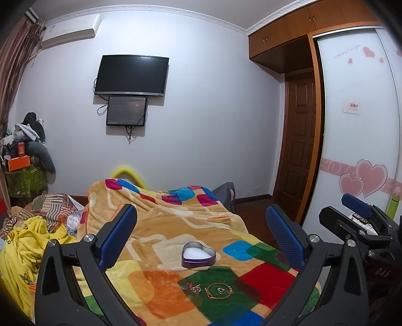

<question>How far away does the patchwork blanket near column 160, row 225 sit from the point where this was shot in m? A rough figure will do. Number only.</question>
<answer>0.5</answer>
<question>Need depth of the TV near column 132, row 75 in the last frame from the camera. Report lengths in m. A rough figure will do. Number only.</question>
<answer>1.2</answer>
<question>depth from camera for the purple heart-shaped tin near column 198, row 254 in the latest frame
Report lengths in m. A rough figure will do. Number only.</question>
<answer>0.4</answer>
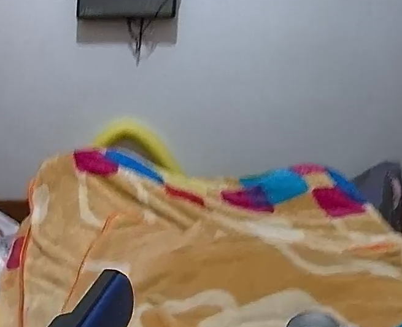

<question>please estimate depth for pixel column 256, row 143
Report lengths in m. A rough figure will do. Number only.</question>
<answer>1.6</answer>
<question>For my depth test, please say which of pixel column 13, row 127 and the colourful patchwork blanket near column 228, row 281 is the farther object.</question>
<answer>pixel column 13, row 127</answer>
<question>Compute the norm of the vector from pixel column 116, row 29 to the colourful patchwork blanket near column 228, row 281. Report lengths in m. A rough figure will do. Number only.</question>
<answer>1.2</answer>
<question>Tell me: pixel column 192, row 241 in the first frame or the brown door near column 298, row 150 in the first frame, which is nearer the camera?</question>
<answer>pixel column 192, row 241 in the first frame</answer>
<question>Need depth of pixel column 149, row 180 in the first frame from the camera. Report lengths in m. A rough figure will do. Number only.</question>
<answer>1.6</answer>
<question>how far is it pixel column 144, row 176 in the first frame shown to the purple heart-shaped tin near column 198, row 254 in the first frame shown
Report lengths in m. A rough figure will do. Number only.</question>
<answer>1.3</answer>
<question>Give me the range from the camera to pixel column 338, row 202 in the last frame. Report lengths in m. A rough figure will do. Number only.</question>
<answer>0.8</answer>
